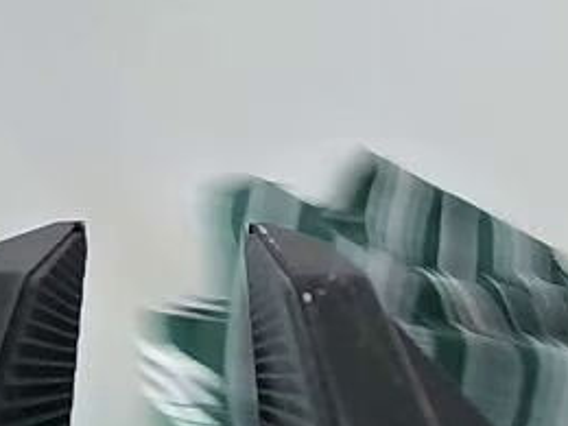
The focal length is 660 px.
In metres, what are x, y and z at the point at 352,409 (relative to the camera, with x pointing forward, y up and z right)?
(0.061, -0.018, 0.006)

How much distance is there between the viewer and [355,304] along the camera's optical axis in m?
0.07

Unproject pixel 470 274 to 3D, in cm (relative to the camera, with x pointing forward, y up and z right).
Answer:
(20.7, -1.8, 5.4)

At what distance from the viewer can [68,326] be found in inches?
3.11

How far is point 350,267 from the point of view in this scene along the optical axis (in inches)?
3.09

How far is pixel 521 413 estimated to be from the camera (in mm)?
194

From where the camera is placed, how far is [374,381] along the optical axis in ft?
0.21

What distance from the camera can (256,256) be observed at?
3.38 inches

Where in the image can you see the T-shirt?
(527, 368)

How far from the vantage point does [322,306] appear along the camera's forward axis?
0.07 meters

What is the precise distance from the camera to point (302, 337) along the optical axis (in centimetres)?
6.8
